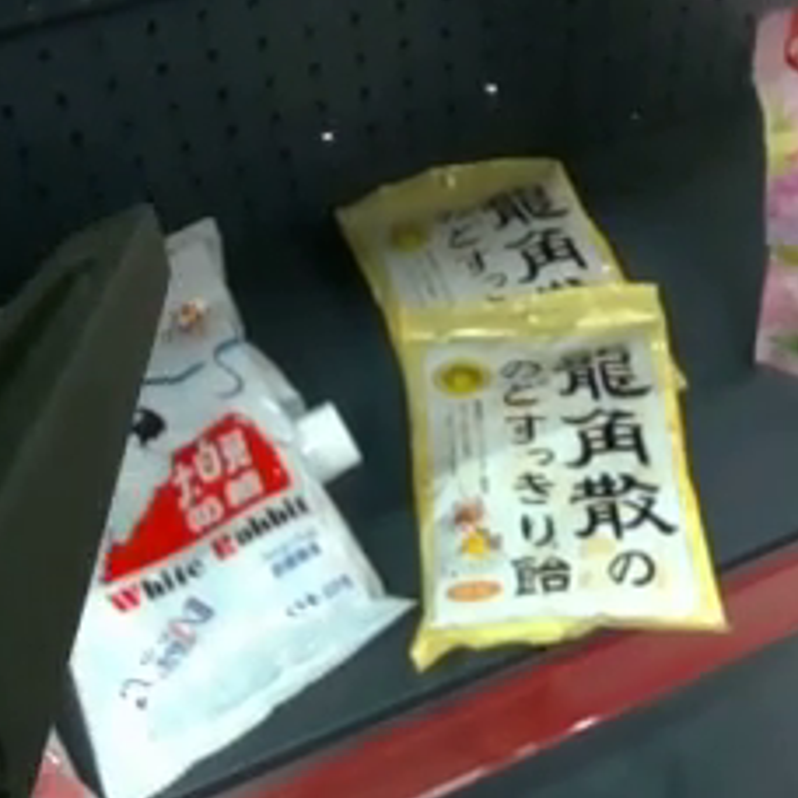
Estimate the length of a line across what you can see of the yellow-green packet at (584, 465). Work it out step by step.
Physical span: about 12.2 cm
Edge pixels: (418, 487), (685, 453)
Span in pixels = sqrt((685 - 418)^2 + (487 - 453)^2) = 269 px
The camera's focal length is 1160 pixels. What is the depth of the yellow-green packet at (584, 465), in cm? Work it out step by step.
Distance = focal length * physical span / span in pixels = 1160 * 12.2 / 269 = 52.6 cm
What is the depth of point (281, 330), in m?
0.607
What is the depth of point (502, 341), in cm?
57.8
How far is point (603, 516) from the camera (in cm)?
50.6
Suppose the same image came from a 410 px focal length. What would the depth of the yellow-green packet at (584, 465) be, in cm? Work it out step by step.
Distance = focal length * physical span / span in pixels = 410 * 12.2 / 269 = 18.6 cm
